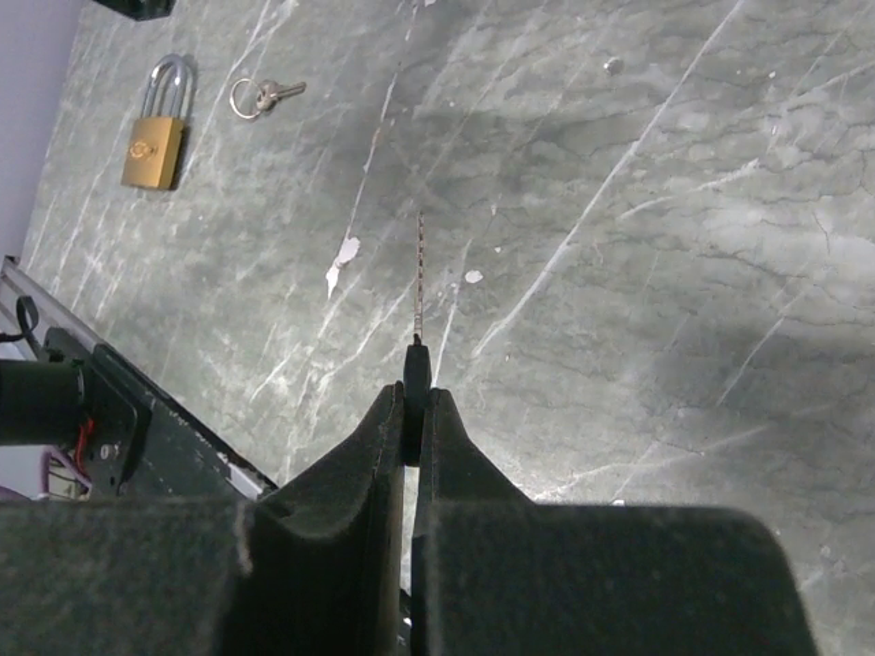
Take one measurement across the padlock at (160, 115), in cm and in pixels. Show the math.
Actual size ≈ 10.2 cm
Edges: (146, 187), (173, 54)
Size in the image = sqrt((173 - 146)^2 + (187 - 54)^2) = 136 px
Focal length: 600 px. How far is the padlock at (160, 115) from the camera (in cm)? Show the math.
Distance = focal length * actual size / size in the image = 600 * 10.2 / 136 = 45.0 cm
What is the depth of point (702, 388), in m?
0.185
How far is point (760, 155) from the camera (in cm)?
18.2
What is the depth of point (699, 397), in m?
0.185
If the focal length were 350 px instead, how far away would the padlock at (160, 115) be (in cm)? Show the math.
Distance = focal length * actual size / size in the image = 350 * 10.2 / 136 = 26.2 cm
